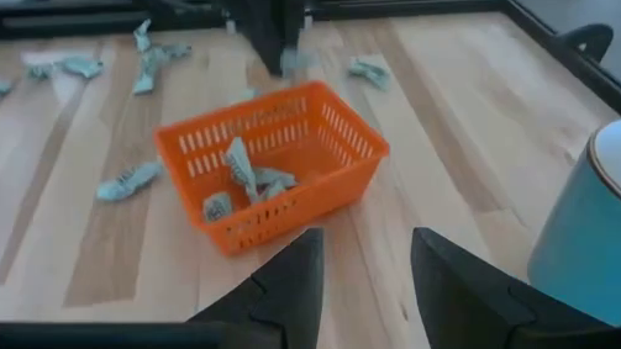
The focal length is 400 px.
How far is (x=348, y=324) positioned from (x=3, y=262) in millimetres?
253

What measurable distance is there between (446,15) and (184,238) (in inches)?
19.81

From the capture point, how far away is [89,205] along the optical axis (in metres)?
0.338

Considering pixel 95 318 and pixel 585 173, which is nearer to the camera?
pixel 585 173

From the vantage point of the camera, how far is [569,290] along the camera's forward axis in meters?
0.241

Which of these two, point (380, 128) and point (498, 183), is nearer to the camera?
point (498, 183)

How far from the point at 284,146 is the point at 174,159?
101 millimetres

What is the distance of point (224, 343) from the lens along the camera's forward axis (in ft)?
0.118

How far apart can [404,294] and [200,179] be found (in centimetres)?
19.2

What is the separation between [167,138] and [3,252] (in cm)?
14.4

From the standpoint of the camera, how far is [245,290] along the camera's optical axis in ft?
0.229

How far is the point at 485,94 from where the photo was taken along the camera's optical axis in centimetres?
44.8

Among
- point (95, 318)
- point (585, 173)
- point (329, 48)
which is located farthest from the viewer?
point (329, 48)

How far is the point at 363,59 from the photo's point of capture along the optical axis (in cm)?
50.3

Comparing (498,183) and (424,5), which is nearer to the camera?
(498,183)

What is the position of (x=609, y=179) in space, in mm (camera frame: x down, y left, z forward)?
(3, -150, 193)

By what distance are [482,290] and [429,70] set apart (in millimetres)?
455

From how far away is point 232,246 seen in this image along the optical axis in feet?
0.940

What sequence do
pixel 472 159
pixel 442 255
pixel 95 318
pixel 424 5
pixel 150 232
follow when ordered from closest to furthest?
pixel 442 255 < pixel 95 318 < pixel 150 232 < pixel 472 159 < pixel 424 5

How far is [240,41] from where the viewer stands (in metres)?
0.535

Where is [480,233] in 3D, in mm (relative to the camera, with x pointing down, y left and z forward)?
(47, -135, 312)

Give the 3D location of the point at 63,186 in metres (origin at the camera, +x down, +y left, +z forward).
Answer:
(0.011, 0.211, 0.353)

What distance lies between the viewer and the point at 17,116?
42.1 centimetres
